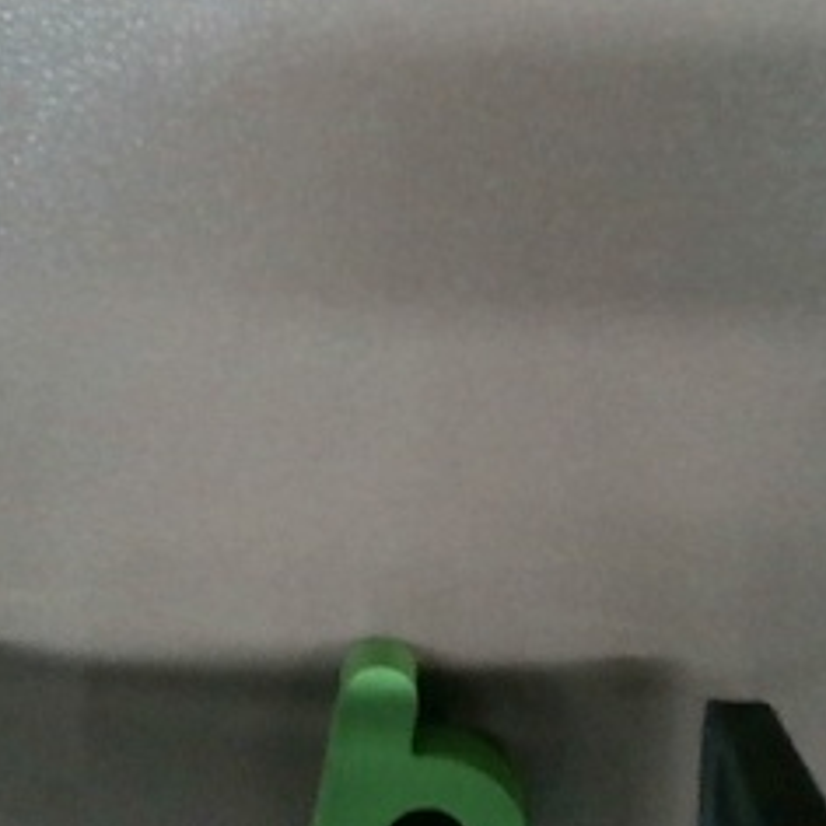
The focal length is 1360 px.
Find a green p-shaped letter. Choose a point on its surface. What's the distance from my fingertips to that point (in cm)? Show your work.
Where the fingertips would meet: pixel (303, 762), depth ≈ 16.4 cm
Green p-shaped letter: pixel (414, 810), depth ≈ 16.0 cm
Forward = object depth - fingertip depth = 16.0 - 16.4 = -0.4 cm
Right of the fingertips ≈ 1.3 cm
Down from the fingertips ≈ 0.4 cm
Total distance = √(forward² + right² + down²) = √((-0.4)² + 1.3² + 0.4²) = 1.4 cm
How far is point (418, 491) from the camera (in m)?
0.156
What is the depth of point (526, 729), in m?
0.159
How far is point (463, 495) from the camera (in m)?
0.156
